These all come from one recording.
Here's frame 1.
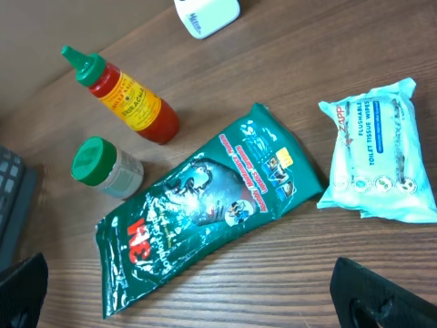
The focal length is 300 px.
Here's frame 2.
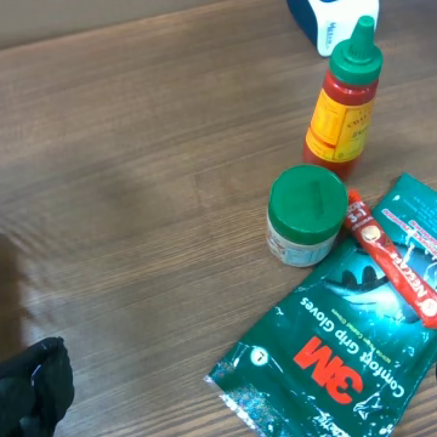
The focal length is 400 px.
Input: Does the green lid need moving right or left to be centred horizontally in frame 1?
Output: Right.
